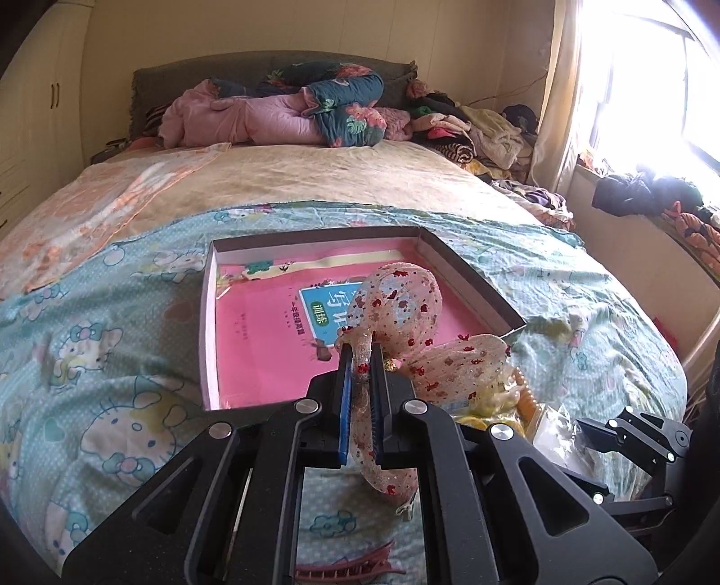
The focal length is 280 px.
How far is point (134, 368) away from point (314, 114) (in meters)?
1.212

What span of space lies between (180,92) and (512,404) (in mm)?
2258

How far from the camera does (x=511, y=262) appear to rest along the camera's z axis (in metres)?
0.436

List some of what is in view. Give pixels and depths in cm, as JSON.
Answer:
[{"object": "shallow dark box", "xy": [207, 315], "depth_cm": 22.4}]

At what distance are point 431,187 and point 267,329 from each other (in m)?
0.662

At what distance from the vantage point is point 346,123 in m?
1.061

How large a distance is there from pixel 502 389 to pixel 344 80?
1.426m

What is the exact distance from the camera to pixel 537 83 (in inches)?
54.53

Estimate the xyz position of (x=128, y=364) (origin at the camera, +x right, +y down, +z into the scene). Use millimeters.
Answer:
(-209, 71, 178)

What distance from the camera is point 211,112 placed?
0.980 meters

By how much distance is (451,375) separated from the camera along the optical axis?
0.130 meters

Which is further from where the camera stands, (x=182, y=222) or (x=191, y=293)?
(x=182, y=222)

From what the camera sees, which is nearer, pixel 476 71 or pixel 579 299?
pixel 579 299

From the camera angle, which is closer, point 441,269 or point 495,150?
point 441,269

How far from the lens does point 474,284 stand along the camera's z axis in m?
0.325

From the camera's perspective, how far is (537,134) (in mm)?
1442

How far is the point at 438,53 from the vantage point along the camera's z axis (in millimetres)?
1685

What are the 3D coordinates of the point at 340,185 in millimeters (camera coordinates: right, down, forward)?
(-45, -237, 620)
